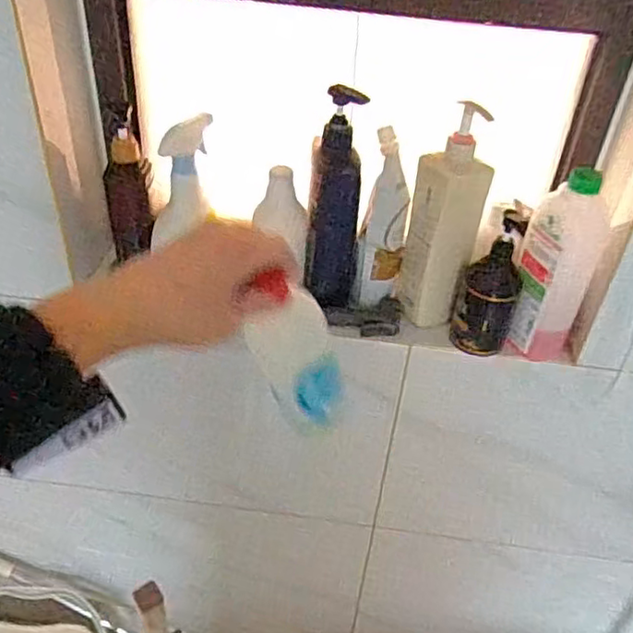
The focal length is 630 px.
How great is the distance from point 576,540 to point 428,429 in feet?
1.093

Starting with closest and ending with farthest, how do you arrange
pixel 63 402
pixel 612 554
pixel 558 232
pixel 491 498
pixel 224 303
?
1. pixel 63 402
2. pixel 224 303
3. pixel 558 232
4. pixel 612 554
5. pixel 491 498

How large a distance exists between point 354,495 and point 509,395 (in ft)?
1.246

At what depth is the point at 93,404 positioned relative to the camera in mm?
370

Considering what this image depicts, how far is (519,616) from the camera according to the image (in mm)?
1246

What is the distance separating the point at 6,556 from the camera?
4.003 ft

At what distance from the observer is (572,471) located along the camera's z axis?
1141 mm

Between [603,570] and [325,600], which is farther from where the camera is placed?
[325,600]

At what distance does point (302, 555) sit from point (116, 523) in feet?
1.274

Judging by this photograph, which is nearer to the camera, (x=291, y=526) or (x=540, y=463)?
(x=540, y=463)

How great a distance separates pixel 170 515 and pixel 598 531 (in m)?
0.836

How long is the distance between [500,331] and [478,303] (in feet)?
0.167

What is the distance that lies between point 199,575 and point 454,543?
53.1 centimetres

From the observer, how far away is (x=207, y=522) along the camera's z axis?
130.9cm

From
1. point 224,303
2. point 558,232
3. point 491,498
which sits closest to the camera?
point 224,303

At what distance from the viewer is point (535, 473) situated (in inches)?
46.75

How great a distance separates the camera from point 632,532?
3.580 ft

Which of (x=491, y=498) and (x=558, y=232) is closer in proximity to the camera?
(x=558, y=232)

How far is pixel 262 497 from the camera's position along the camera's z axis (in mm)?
1313

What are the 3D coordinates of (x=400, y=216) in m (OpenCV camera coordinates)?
(0.104, -0.124, 0.776)

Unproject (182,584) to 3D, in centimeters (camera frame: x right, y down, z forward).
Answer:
(-27.9, 55.8, 130.3)

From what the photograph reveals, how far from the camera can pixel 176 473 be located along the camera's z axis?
1.302 m

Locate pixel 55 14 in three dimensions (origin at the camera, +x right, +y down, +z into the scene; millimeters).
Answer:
(-302, -350, 725)
